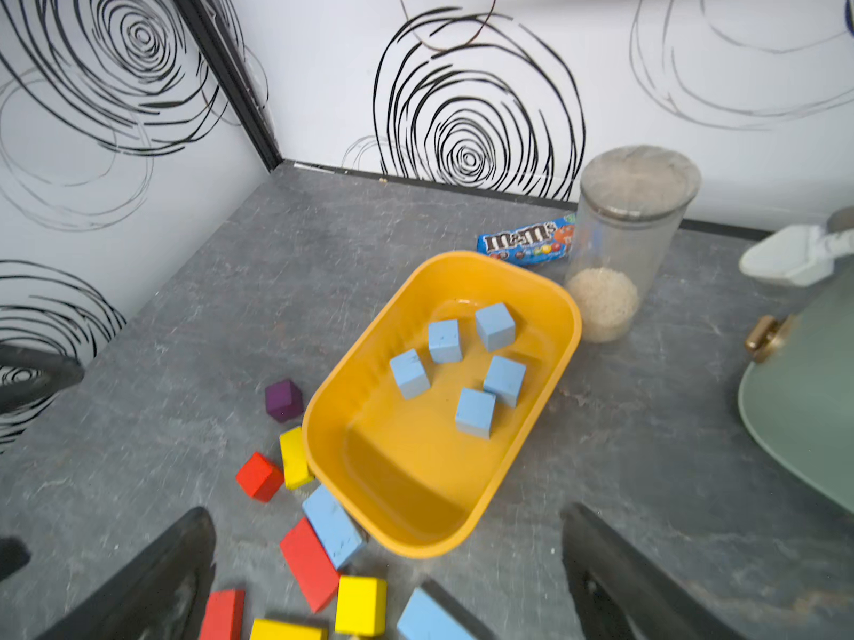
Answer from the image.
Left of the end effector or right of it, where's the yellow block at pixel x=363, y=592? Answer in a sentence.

The yellow block at pixel x=363, y=592 lies to the gripper's left.

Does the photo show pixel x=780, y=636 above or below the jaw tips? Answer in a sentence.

In the photo, pixel x=780, y=636 is below the jaw tips.

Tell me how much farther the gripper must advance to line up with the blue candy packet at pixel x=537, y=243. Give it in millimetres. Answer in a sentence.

Along the tool axis, the blue candy packet at pixel x=537, y=243 sits beyond the tool tip by 350 mm.

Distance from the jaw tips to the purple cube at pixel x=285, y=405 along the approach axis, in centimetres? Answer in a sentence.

Only counting the approach direction, the purple cube at pixel x=285, y=405 is forward of the fingertip plane by 22.9 cm.

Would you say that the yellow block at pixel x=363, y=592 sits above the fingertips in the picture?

No.

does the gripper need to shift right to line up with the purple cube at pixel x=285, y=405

no

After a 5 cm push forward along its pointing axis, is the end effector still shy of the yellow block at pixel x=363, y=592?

yes

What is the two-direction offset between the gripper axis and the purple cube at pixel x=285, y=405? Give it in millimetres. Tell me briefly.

Go 106 mm left and 152 mm down.

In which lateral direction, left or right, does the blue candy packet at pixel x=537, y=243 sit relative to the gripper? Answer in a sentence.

To grasp the blue candy packet at pixel x=537, y=243, the jaws have to slide right.

